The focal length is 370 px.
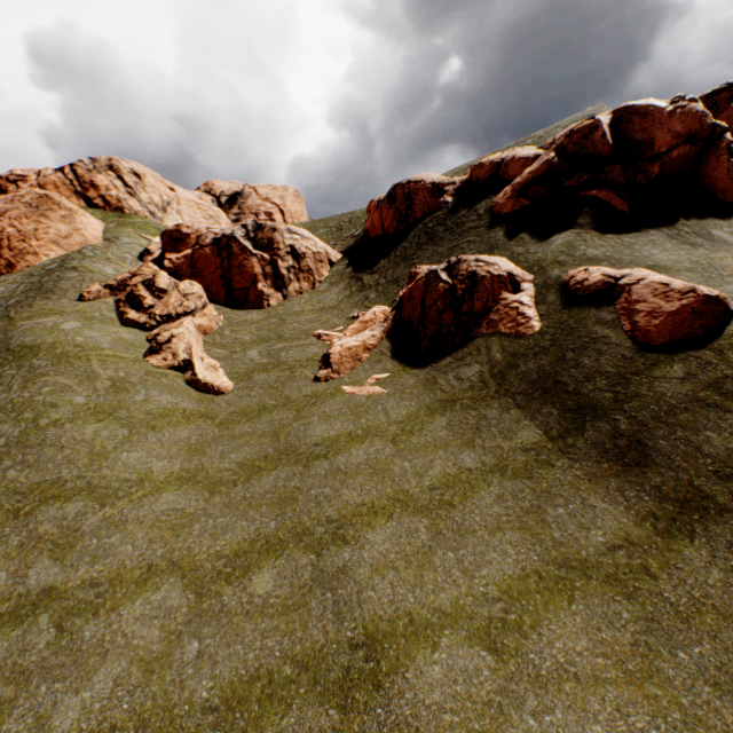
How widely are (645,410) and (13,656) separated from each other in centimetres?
1637

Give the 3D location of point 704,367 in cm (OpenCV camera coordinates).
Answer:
(937, 2, 1015)

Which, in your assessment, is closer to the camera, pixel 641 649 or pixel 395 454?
pixel 641 649

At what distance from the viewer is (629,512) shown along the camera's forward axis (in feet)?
28.5

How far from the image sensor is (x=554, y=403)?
1151cm

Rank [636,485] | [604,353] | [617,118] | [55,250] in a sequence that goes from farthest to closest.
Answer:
[55,250], [617,118], [604,353], [636,485]

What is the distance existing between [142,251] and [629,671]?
33911 millimetres

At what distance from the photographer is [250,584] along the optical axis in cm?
898

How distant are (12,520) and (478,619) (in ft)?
42.2

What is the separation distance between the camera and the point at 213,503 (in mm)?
11172

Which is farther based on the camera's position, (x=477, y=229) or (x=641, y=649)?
(x=477, y=229)

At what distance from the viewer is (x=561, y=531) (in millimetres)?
8773

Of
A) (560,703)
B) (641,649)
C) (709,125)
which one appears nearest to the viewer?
(560,703)

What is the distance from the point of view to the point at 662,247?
15023 mm

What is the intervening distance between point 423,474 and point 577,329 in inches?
299

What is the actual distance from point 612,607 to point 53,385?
1894 centimetres

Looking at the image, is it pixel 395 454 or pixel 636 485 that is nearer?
pixel 636 485

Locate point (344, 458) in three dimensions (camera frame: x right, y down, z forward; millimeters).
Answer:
(-732, 3021, 12008)

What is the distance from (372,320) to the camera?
19.8 meters

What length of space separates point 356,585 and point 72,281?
2359 cm

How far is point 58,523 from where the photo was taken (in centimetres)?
1049

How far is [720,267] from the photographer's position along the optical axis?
44.1ft

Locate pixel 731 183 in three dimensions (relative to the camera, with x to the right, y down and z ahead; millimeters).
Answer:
(17216, -8621, 17297)
